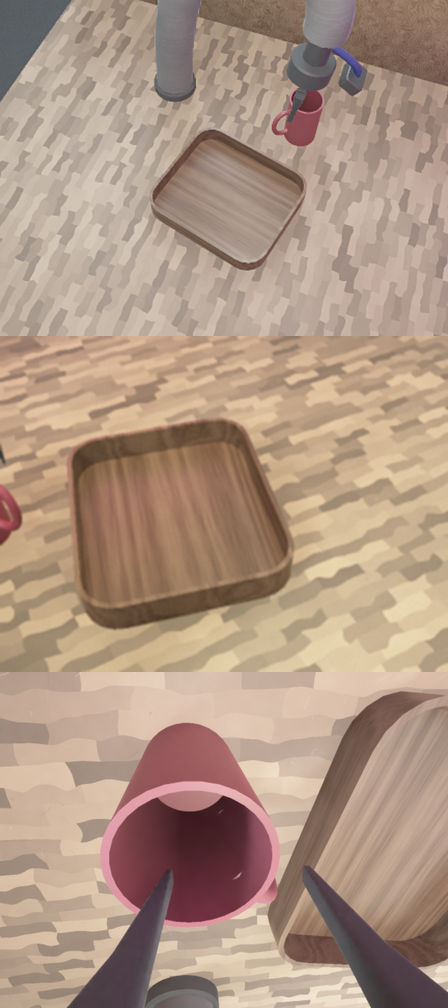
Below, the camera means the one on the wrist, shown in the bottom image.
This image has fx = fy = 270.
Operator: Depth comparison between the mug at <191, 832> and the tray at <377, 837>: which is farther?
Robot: the tray
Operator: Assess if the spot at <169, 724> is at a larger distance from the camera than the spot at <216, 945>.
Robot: no
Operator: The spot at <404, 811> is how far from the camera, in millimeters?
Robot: 237 mm
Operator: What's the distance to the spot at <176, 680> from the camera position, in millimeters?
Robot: 168 mm
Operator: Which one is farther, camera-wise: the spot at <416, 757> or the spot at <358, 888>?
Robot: the spot at <358, 888>
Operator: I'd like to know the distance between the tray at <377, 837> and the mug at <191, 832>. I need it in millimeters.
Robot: 172 mm
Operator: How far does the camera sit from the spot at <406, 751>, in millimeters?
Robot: 208 mm
